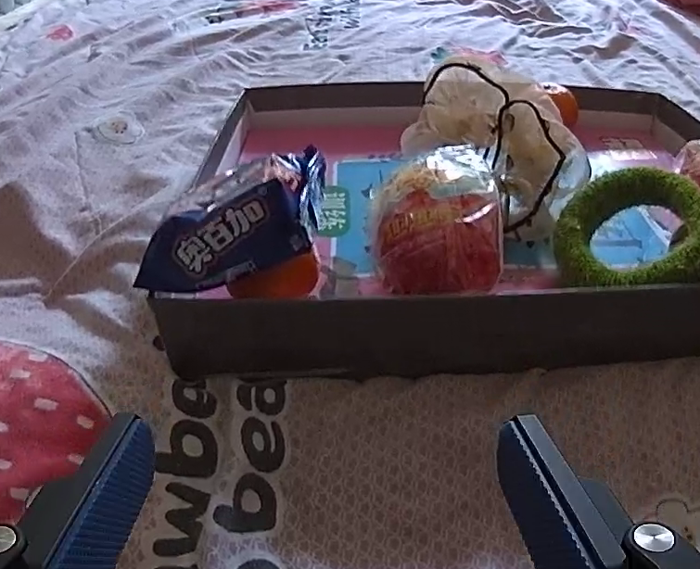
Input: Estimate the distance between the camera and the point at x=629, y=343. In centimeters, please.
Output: 19.8
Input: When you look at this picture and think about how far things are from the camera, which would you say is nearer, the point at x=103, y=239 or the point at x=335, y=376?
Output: point at x=335, y=376
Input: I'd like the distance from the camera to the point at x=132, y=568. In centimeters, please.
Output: 14.2
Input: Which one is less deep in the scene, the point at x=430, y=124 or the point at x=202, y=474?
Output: point at x=202, y=474
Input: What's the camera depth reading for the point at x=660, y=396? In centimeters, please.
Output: 18.9
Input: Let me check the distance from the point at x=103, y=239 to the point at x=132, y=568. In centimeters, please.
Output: 17.5
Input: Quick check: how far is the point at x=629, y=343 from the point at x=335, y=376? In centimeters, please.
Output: 11.1
